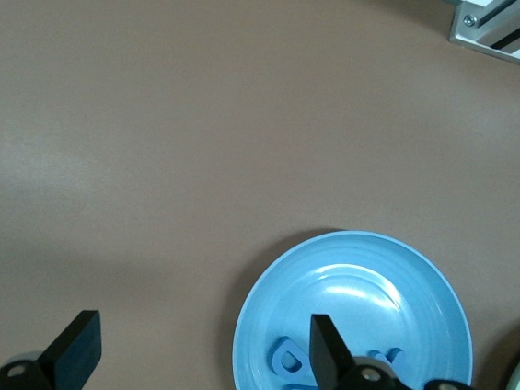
* **the blue plate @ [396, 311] separation from fingertips:** 218mm.
